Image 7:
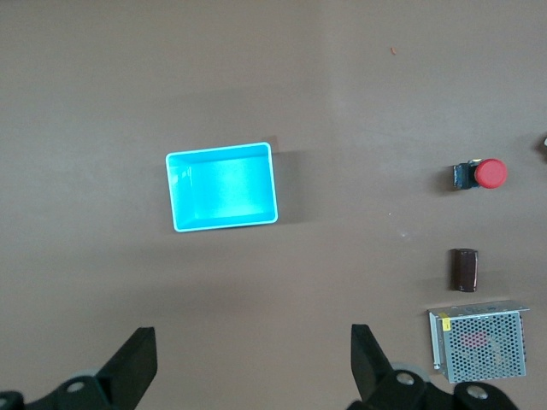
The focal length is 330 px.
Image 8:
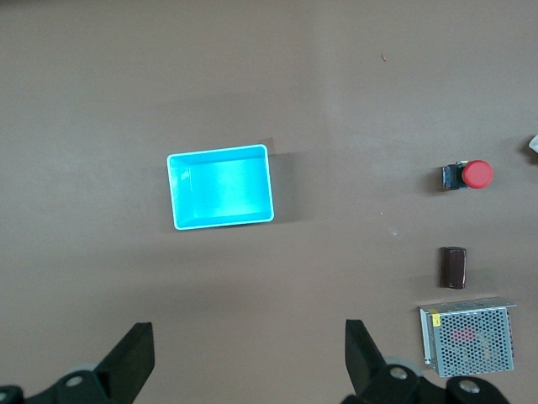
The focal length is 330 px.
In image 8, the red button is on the right.
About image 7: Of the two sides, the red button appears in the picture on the right.
